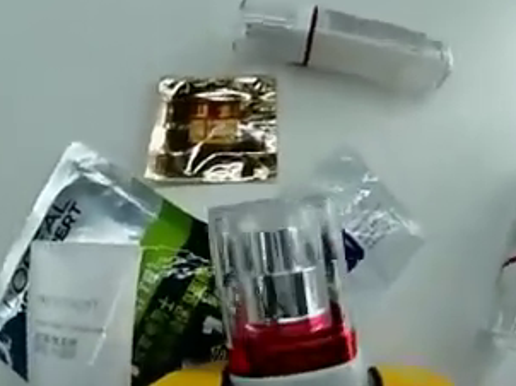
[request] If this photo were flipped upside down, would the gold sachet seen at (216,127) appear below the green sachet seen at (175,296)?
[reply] yes
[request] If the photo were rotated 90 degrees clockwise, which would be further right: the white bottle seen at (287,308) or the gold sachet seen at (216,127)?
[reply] the gold sachet
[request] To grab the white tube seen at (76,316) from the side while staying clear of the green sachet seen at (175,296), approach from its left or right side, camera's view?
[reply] left
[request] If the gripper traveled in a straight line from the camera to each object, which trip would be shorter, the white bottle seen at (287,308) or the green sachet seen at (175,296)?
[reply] the white bottle
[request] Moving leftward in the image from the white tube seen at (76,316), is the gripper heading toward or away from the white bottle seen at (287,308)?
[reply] away from
